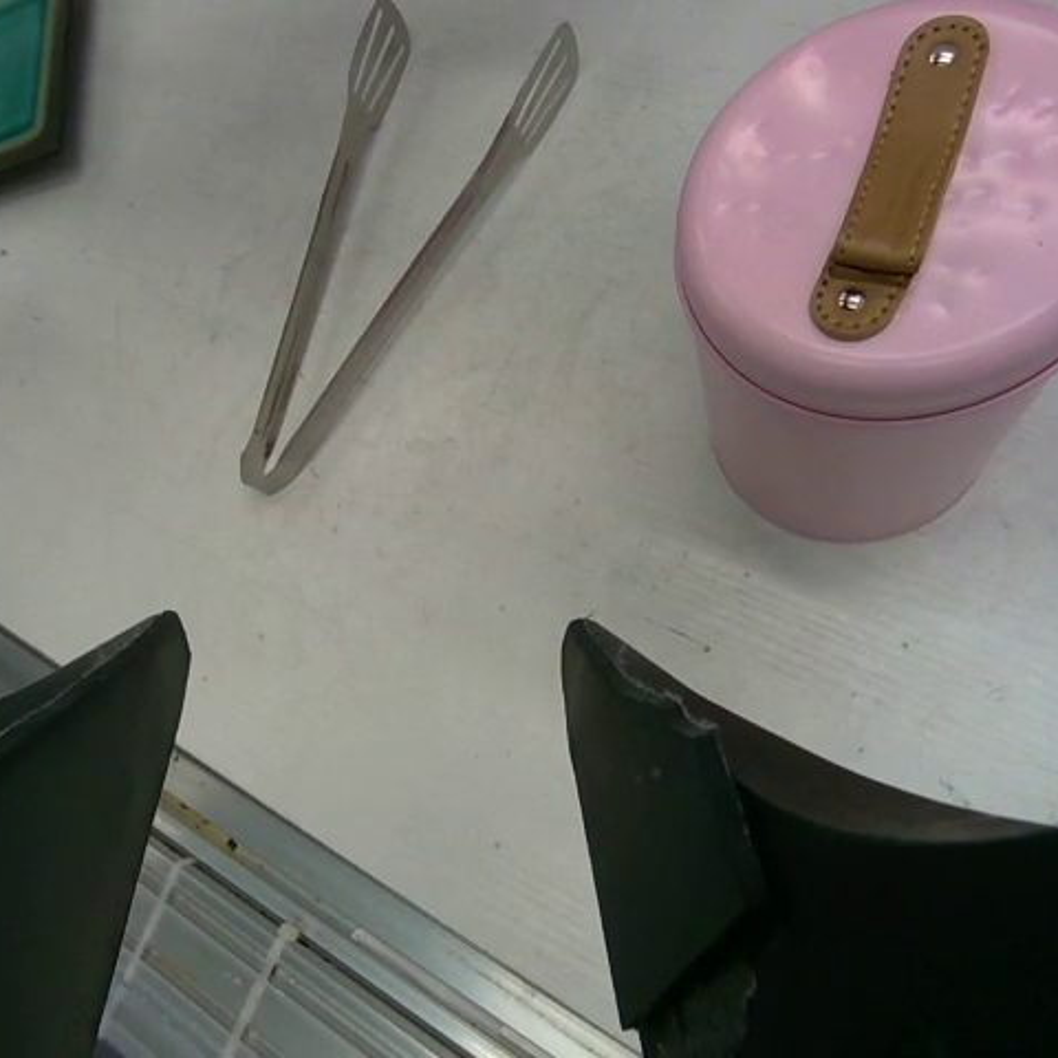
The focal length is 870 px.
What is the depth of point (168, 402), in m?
0.49
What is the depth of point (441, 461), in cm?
42.1
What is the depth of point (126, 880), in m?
0.12
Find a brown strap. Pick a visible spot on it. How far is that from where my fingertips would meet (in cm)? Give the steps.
Where the fingertips would meet: pixel (371, 638), depth: about 14.9 cm
Brown strap: pixel (895, 144), depth: about 20.2 cm
Forward = object depth - fingertip depth = 20.2 - 14.9 = 5.3 cm
Right of the fingertips: about 12.2 cm
Down from the fingertips: about -11.1 cm
Straight-line distance = sqrt(forward^2 + right^2 + down^2) = sqrt(5.3^2 + 12.2^2 + (-11.1)^2) = 17.3 cm
